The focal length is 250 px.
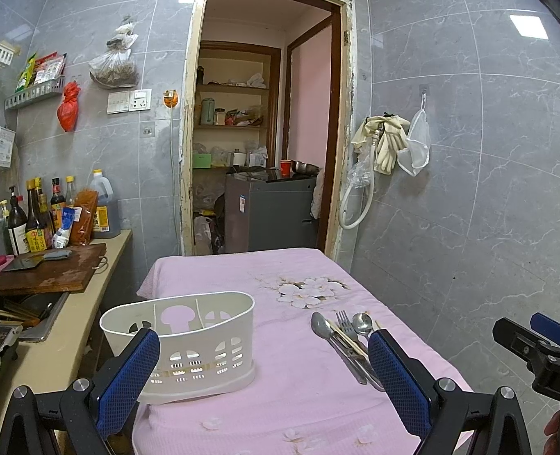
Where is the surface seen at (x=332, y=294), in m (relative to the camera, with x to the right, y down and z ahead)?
(0.124, 0.153, 0.565)

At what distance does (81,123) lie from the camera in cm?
67.1

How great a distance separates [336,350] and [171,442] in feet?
0.96

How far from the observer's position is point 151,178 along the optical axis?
85.7 cm

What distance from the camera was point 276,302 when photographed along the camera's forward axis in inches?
20.28

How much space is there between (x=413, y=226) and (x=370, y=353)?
3.194 feet

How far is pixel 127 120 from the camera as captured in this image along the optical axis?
75.3cm

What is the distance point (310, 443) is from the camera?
19.6 cm

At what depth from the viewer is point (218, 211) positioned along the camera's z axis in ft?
6.58

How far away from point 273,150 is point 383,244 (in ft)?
4.81

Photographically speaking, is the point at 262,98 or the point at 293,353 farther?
the point at 262,98

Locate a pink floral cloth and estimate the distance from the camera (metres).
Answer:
(289,424), 0.233 metres

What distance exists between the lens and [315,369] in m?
0.34

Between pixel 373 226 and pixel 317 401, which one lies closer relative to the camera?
pixel 317 401

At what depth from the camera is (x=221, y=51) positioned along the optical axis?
6.039ft

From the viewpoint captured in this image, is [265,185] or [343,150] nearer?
[343,150]

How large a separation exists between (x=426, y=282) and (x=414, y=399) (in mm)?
975

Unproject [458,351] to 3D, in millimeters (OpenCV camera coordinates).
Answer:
(667, 422, 669)

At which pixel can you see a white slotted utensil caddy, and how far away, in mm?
(194,342), 238 mm
